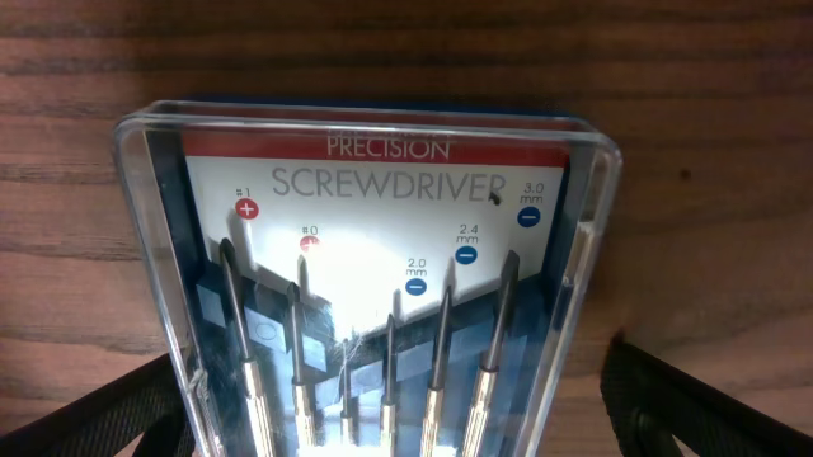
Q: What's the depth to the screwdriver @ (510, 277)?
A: 7.9 cm.
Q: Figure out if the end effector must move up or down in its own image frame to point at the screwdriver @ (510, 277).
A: Up.
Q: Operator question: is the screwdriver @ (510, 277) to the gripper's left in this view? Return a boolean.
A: False
